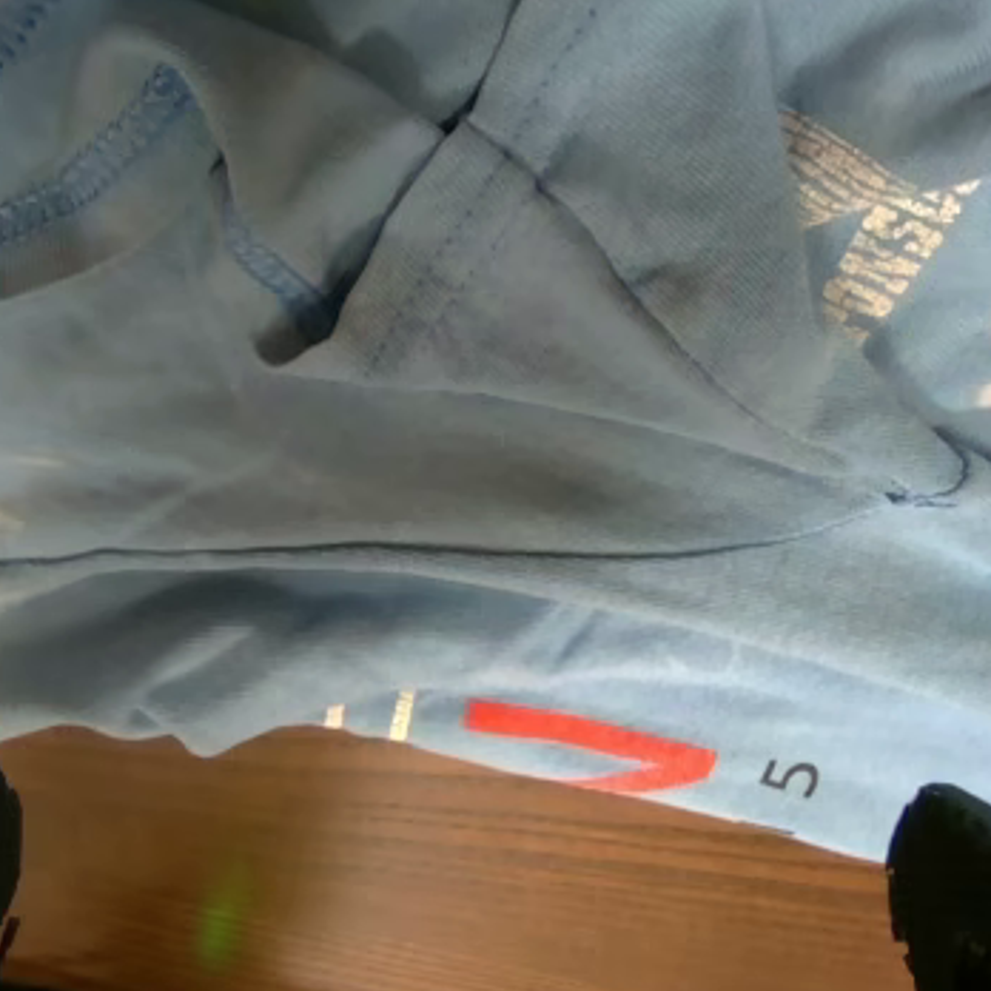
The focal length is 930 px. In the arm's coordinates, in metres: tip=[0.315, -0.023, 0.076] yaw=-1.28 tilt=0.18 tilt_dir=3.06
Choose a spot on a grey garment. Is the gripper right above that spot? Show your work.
Grey garment: at (189, 402)
Where the gripper would land: (491, 402)
Error right in the image ≈ -0.055 m
Error up in the image ≈ -0.003 m
Image right, in the arm's axes = (cos(yaw), sin(yaw)) = (cos(-1.28), sin(-1.28)) = (0.287, -0.958)
Image up, in the arm's axes = (-sin(yaw), cos(yaw)) = (0.958, 0.287)
Move = error right * image right + error up * image up = -0.055 * (0.287, -0.958) + (-0.003) * (0.958, 0.287) = (-0.019, 0.052) m
New position = tip + move = (0.315, -0.023) + (-0.019, 0.052) = (0.296, 0.029) m
Distance to move = sqrt((-0.019)^2 + 0.052^2) = 0.055 m
Lined up (within 0.02 m)? 0.055 >= 0.02, so no
